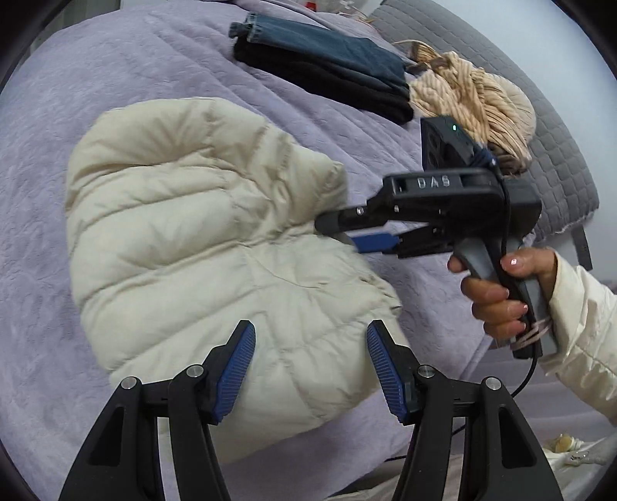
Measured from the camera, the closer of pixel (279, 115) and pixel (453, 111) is pixel (279, 115).
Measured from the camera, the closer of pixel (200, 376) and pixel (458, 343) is pixel (200, 376).
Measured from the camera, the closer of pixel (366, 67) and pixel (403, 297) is pixel (403, 297).
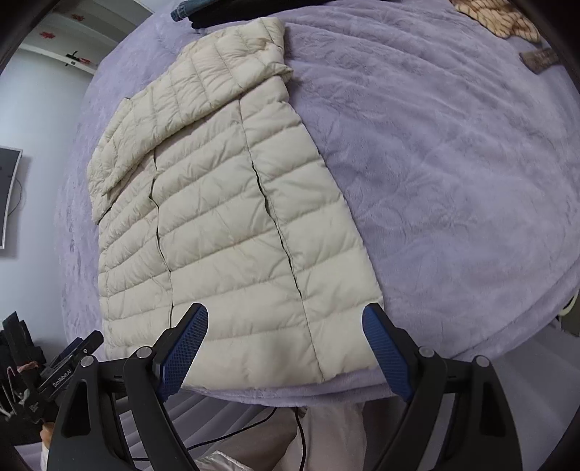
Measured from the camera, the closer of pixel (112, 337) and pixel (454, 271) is pixel (454, 271).
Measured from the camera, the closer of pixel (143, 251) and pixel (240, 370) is pixel (240, 370).
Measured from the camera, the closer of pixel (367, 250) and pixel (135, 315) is pixel (367, 250).
